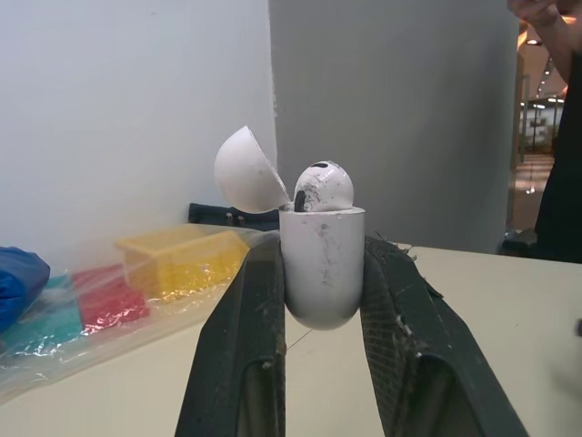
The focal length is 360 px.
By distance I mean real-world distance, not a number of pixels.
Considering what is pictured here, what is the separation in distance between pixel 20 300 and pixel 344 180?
401 mm

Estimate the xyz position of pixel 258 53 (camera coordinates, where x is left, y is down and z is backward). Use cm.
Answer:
(8.1, -40.8, -87.1)

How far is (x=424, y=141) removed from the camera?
846mm

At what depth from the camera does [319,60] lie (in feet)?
2.818

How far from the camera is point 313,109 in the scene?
891 millimetres

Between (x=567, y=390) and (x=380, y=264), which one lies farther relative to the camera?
(x=567, y=390)

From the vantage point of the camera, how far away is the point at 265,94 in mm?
905

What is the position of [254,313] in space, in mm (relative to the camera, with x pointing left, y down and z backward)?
(7, 17, -65)

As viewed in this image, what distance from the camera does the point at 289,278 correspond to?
83 millimetres

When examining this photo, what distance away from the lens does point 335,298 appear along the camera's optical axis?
0.079m

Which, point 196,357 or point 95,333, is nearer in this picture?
point 196,357

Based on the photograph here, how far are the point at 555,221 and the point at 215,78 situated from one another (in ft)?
2.838

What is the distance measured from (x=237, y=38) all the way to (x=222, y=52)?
0.198 ft

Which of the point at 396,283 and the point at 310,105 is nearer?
the point at 396,283

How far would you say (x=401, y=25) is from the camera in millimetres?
796

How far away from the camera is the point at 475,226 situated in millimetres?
928

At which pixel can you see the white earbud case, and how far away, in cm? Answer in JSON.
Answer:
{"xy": [320, 264], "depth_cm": 7.8}

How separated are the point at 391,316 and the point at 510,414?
2.2cm
